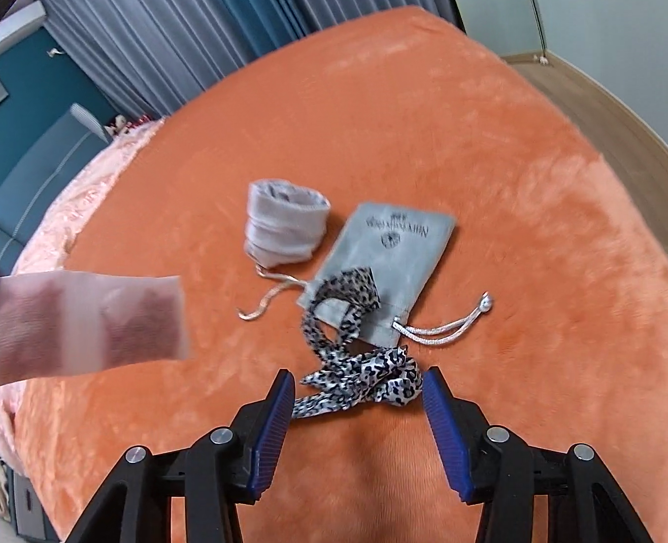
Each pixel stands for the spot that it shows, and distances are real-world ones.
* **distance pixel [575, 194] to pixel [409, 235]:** 12.4 centimetres
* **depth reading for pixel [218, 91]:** 104.8 centimetres
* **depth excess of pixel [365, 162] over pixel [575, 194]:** 10.7 centimetres
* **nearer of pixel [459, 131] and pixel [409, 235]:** pixel [409, 235]
